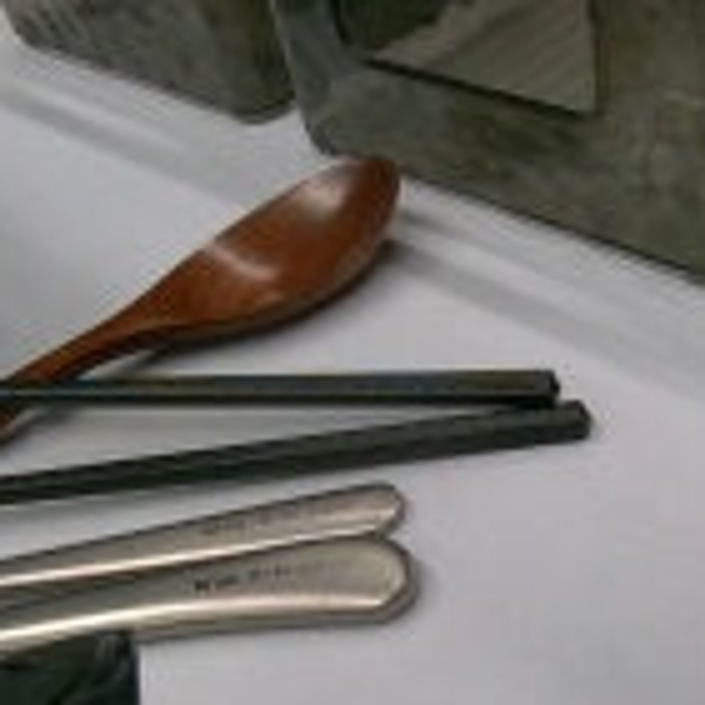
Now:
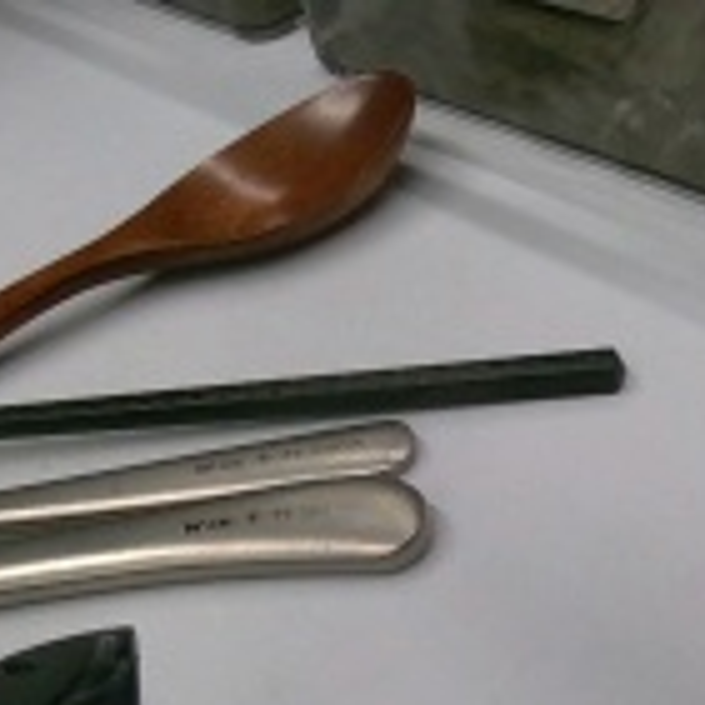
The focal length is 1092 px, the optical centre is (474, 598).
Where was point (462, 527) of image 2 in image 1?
[446, 578]
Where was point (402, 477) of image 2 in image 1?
[390, 535]
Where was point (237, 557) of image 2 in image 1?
[242, 611]
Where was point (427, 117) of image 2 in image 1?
[411, 194]
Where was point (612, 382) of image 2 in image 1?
[581, 439]
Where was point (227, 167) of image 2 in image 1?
[227, 248]
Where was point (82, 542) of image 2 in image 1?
[101, 600]
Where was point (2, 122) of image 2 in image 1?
[19, 204]
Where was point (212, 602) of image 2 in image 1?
[220, 653]
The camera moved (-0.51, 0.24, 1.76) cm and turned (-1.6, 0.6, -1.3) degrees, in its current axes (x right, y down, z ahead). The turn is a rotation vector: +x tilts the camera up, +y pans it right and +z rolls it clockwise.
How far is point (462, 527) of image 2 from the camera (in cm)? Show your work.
Same point in image 1: (446, 578)
Lens distortion: small
Without the rotation = (446, 578) rotated by (1.6, -0.6, 1.3) degrees = (435, 547)
Parallax in x = 435 − 462 = -27 px
Pixels from centre = 435 − 474 = -39 px
Depth = (focal length × move right − pixels from centre × move ahead) ÷ parallax = (1092 × (-0.51) − (-39) × 1.76) ÷ (-27) = (-556.92 − (-68.64)) ÷ (-27) = -488.28 ÷ (-27) = 18.1 cm
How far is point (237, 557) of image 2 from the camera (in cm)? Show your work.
Same point in image 1: (242, 611)
Lens distortion: small
Without the rotation = (242, 611) rotated by (1.6, -0.6, 1.3) degrees = (230, 575)
Parallax in y = 575 − 557 = 18 px
Pixels from centre = 575 − 598 = -23 px
Depth = (focal length × move down − pixels from centre × move ahead) ÷ parallax = (1092 × 0.24 − (-23) × 1.76) ÷ 18 = (262.08 − (-40.48)) ÷ 18 = 302.56 ÷ 18 = 16.8 cm
